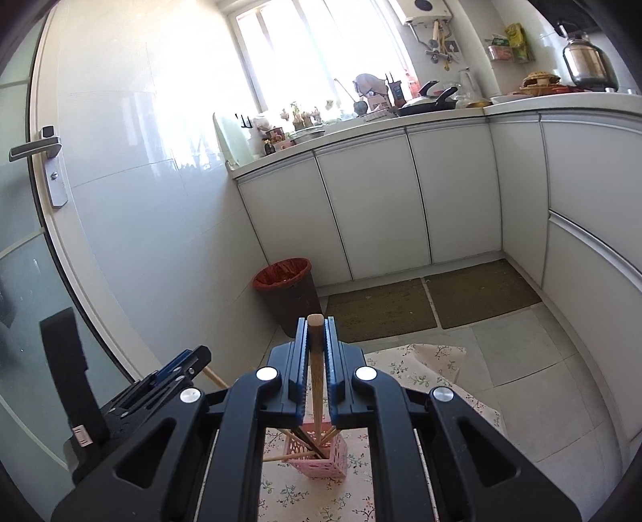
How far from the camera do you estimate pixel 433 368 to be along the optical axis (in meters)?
0.491

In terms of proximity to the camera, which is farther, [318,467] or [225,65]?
[225,65]

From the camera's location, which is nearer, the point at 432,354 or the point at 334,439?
the point at 334,439

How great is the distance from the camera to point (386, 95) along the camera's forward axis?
1128 millimetres

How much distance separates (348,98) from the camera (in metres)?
1.336

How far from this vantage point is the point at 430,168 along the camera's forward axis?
904 millimetres

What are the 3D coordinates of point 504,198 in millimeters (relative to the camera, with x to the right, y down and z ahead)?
(839, -300, 838)

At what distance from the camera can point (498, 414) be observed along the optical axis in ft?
0.985

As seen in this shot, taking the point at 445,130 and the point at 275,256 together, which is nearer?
the point at 445,130

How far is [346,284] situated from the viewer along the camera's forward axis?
1254mm

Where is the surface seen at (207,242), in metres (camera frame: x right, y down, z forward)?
(-0.399, -0.084, 0.843)

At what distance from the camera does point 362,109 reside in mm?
1317

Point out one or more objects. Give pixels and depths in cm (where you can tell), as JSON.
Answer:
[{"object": "handle", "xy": [36, 149]}, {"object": "basket", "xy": [319, 462], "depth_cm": 25.7}, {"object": "bamboo chopstick", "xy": [317, 370], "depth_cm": 12.6}]

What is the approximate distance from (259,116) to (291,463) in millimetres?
1722

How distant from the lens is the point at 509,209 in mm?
826

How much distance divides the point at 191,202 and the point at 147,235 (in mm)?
245

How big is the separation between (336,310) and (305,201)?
1.753 feet

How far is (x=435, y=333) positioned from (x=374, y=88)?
123.7 cm
